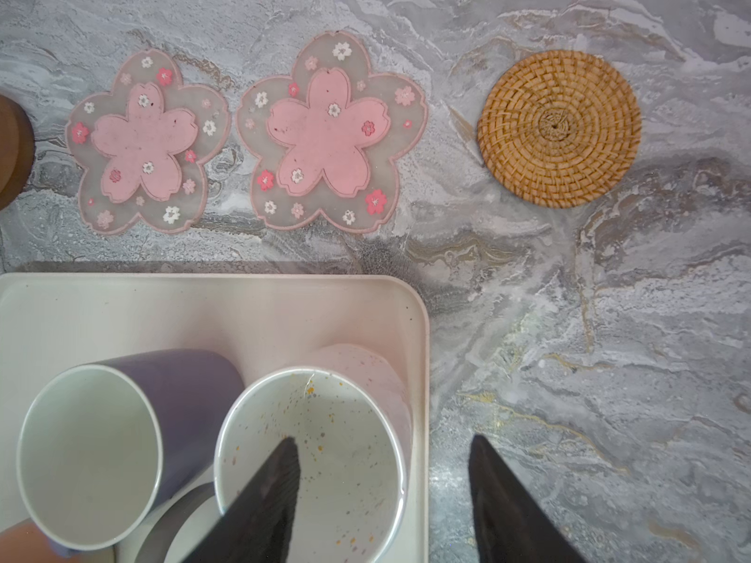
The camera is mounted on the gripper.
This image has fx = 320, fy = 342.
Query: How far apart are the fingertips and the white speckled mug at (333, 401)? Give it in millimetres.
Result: 143 mm.
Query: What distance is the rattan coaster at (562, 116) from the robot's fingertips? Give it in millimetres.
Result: Looks like 243 mm.
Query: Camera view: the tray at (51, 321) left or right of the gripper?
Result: I'd say left.
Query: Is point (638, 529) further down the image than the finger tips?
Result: Yes.
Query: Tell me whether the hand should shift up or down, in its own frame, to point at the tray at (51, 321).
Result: For pointing at the tray at (51, 321), the required vertical shift in gripper coordinates is down.
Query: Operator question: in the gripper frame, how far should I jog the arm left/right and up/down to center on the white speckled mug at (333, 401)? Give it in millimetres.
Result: The gripper should go 32 mm left and 92 mm down.
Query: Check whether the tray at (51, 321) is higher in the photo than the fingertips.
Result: Yes.
